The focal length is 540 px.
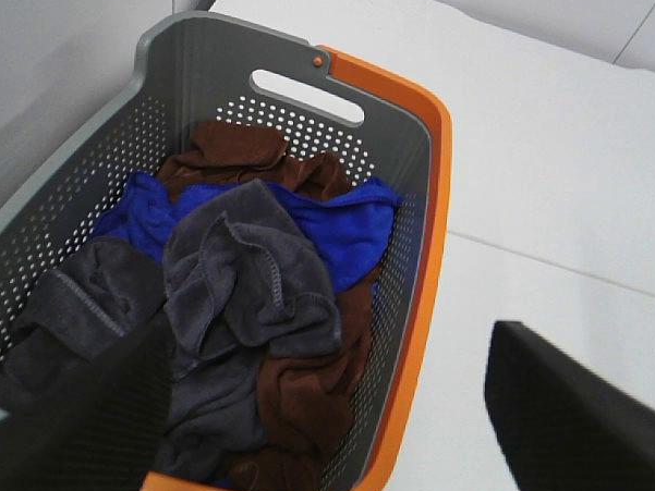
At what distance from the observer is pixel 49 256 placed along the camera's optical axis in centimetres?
40.3

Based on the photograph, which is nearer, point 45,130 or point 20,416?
point 20,416

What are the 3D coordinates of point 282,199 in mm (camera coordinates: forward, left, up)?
(511, 43, 44)

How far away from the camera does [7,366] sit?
0.358m

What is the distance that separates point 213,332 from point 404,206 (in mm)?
206

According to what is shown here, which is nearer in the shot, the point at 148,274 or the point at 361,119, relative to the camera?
the point at 148,274

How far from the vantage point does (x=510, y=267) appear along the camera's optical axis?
0.637 meters

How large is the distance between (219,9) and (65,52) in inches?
15.41

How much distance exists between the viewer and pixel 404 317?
347 millimetres

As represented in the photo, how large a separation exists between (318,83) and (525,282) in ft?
1.096

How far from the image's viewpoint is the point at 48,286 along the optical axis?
0.382 meters

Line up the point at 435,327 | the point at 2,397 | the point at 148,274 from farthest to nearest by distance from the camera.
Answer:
the point at 435,327 → the point at 148,274 → the point at 2,397

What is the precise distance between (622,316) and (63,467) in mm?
672

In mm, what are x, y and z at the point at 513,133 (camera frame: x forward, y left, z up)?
(817, -284, 172)

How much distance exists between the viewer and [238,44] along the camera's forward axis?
0.483m

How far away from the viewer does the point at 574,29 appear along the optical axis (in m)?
1.065

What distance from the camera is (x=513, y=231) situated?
2.224ft

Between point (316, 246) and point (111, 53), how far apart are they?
1.081 feet

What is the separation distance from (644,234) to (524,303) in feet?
0.843

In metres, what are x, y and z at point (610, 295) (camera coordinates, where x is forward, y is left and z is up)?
(0.647, -0.336, -0.059)

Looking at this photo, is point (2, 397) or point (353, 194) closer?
point (2, 397)

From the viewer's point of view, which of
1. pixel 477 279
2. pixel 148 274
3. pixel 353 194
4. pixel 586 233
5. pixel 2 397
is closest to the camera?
pixel 2 397

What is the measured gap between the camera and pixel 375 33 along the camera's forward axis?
913mm
